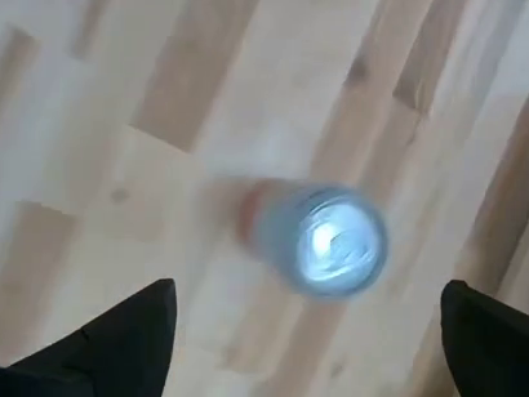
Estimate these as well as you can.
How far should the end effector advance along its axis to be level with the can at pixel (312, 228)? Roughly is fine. 0.10 m
